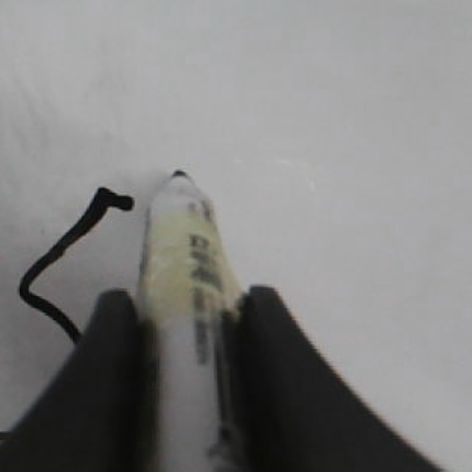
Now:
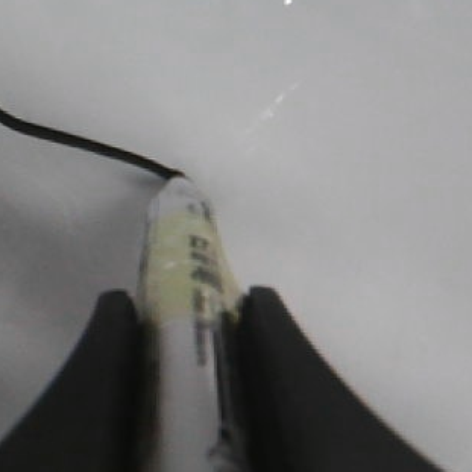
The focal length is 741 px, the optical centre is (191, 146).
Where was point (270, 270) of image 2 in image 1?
out of view
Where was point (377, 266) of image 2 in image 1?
out of view
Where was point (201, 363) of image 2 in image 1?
moved
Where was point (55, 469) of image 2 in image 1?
on the gripper
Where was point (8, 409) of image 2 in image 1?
out of view
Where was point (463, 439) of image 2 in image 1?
out of view
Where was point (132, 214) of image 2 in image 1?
hidden
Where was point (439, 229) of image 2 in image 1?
out of view
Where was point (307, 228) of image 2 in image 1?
out of view
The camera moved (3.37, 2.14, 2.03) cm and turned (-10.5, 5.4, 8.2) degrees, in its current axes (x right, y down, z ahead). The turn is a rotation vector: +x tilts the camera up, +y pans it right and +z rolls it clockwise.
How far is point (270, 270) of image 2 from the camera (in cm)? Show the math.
In image 1: out of view, so can't triangulate
Depth by eye ~ 19.4 cm
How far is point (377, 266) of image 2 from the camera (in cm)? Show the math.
In image 1: out of view, so can't triangulate
Depth by eye ~ 18.8 cm
